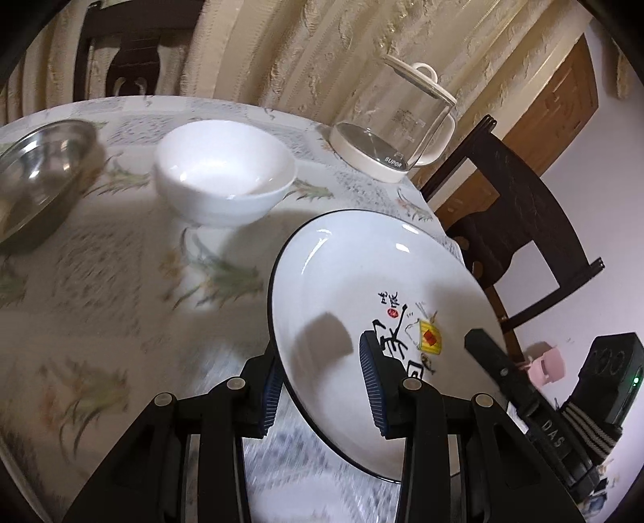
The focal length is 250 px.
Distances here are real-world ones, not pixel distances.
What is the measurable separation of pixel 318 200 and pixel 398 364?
0.693 feet

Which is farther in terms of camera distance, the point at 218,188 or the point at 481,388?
the point at 218,188

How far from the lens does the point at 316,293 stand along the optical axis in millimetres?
140

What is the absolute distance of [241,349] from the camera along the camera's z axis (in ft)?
0.481

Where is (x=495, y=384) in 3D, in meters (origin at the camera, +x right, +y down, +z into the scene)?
(0.120, 0.078, 0.129)

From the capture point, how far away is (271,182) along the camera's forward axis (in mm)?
209

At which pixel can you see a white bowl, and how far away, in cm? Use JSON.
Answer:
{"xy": [224, 176], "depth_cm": 21.4}

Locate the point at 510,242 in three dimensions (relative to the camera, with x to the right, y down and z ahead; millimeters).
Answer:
(381, -62, 396)

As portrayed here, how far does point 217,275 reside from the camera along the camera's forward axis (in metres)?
0.166

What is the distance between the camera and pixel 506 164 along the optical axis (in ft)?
1.204

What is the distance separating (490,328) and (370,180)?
0.272 m

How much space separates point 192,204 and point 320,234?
8.6 cm

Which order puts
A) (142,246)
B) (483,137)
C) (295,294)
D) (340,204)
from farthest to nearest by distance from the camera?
(483,137) > (340,204) > (142,246) > (295,294)

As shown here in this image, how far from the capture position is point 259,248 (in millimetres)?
196

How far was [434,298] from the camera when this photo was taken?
0.189m

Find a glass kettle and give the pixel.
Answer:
(399, 121)

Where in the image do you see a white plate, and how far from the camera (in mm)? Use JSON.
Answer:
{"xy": [362, 282], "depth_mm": 166}

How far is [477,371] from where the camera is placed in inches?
6.01

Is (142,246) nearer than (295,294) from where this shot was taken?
No

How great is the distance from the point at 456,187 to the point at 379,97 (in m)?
0.733

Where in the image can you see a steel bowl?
(36, 168)
